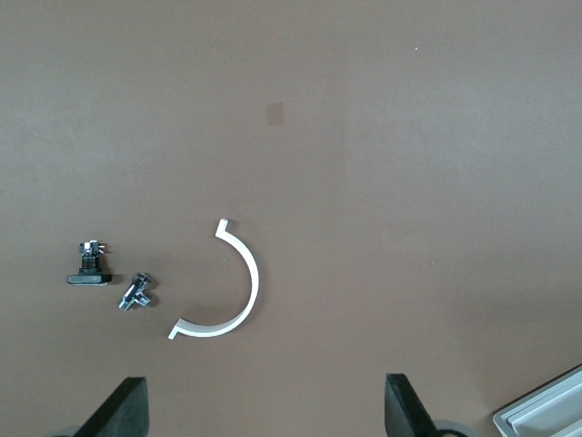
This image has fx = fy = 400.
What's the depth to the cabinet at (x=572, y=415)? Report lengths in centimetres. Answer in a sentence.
The camera is separated from the cabinet at (x=572, y=415) by 57.7 cm.
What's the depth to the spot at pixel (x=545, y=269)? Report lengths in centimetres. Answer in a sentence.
The camera is separated from the spot at pixel (x=545, y=269) by 58.9 cm.
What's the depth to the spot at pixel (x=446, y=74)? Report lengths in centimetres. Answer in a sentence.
The camera is separated from the spot at pixel (x=446, y=74) by 56.8 cm.
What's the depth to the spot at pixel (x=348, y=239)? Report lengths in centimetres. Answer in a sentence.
The camera is separated from the spot at pixel (x=348, y=239) by 59.1 cm.
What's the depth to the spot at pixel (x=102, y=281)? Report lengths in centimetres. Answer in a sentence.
The camera is separated from the spot at pixel (x=102, y=281) by 58.5 cm.
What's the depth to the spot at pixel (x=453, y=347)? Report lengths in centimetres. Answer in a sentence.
The camera is separated from the spot at pixel (x=453, y=347) by 60.2 cm.
